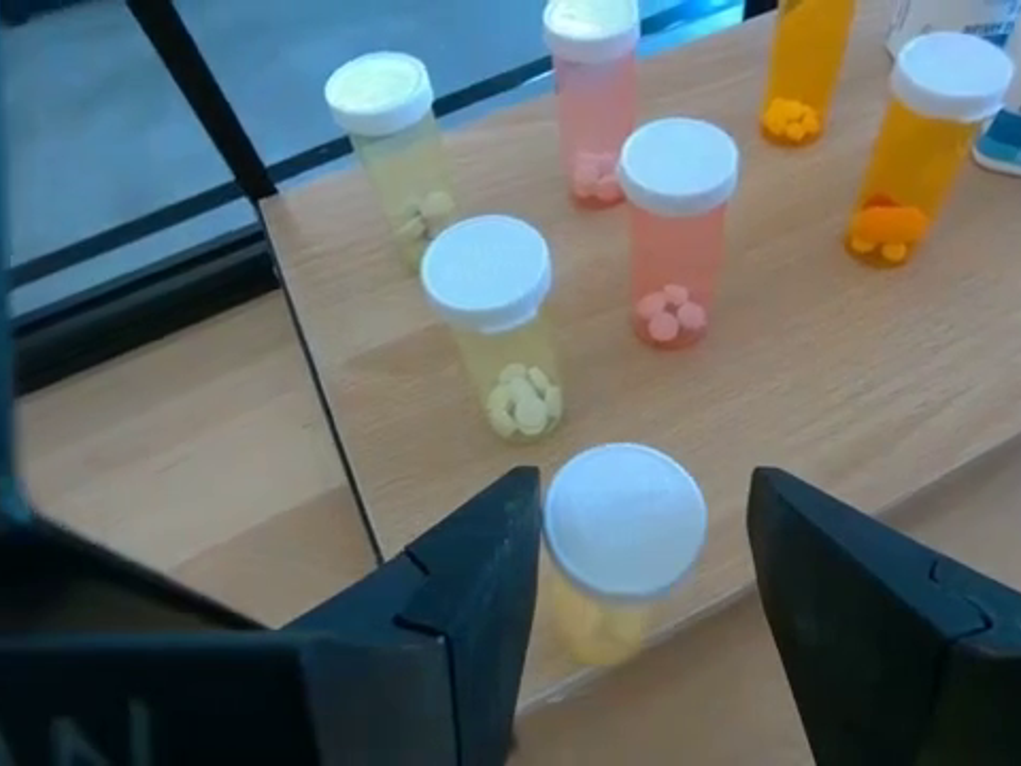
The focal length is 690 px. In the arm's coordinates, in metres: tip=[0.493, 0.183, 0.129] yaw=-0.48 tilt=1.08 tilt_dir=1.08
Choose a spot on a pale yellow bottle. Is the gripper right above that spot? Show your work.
Pale yellow bottle: pixel (622, 541)
Going straight down, the gripper lands at: (639, 521)
Error right in the picture ≈ -0.003 m
Error up in the picture ≈ -0.004 m
Picture right, in the arm's axes = (cos(yaw), sin(yaw)) = (cos(-0.48), sin(-0.48)) = (0.887, -0.462)
Picture up, in the arm's axes = (-sin(yaw), cos(yaw)) = (0.462, 0.887)
Move = error right * picture right + error up * picture up = -0.003 * (0.887, -0.462) + (-0.004) * (0.462, 0.887) = (-0.005, -0.002) m
Goal = tip + move = (0.493, 0.183) + (-0.005, -0.002) = (0.488, 0.181) m
Distance to move = sqrt((-0.005)^2 + (-0.002)^2) = 0.005 m
Lined up (within 0.02 m)? 0.005 < 0.02, so yes
